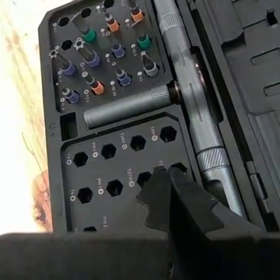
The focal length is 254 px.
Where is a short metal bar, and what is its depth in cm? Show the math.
Position in the image: (127, 106)
Edge pixels: (85, 119), (179, 91)
Size in the image = √((179 - 85)² + (119 - 91)²) = 98 px
Actual size ≈ 4.6 cm
Depth = focal length · actual size / size in the image = 254 · 4.6 / 98 = 11.9 cm
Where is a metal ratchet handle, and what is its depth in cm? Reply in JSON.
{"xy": [198, 101], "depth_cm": 11.0}
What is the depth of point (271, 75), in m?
0.11
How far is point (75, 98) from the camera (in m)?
0.13
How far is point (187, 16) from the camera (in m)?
0.13
